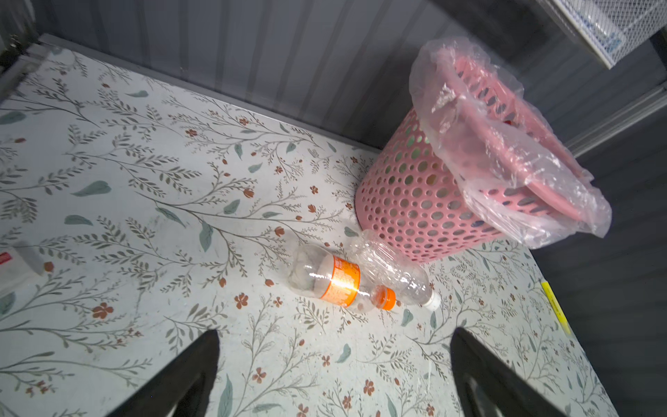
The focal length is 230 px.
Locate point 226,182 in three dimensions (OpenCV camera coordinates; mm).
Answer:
(-163, -37, 354)

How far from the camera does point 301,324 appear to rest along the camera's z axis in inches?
12.08

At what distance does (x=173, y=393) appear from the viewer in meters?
0.069

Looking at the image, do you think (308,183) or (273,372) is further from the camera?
(308,183)

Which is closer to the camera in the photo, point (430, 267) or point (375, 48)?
point (375, 48)

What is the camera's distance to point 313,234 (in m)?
0.384

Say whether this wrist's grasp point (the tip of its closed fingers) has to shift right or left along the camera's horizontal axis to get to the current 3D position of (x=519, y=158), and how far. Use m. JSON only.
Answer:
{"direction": "right", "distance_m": 0.164}

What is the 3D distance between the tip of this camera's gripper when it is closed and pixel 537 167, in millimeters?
227

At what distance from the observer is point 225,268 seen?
0.972 ft

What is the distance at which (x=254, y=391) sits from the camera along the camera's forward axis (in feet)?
0.826

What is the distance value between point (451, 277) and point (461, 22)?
44.5cm

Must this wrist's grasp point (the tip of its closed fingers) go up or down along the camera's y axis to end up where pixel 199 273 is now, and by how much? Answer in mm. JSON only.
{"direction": "down", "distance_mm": 22}

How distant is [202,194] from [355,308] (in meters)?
0.259

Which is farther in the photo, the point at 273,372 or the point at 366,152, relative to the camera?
the point at 366,152

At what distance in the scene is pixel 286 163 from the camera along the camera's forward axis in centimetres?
42.9

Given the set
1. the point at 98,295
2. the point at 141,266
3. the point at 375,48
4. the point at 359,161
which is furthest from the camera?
the point at 359,161

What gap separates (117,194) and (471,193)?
40.5 cm

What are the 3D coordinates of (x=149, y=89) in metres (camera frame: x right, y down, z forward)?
(-0.293, -0.177, 0.371)

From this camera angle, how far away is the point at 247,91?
472 mm

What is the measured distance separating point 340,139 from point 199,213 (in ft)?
1.129

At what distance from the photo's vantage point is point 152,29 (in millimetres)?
372

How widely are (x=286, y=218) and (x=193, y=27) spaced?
12.69 inches

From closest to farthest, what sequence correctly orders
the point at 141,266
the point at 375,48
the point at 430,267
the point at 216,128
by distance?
the point at 141,266 → the point at 216,128 → the point at 375,48 → the point at 430,267

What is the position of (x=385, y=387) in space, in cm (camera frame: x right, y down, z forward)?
(7.0, 22.7, 31.7)

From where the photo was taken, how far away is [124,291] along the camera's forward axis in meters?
0.242

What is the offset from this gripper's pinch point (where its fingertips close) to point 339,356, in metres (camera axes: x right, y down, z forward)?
(0.008, 0.132, 0.215)

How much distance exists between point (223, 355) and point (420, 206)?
29.0 centimetres
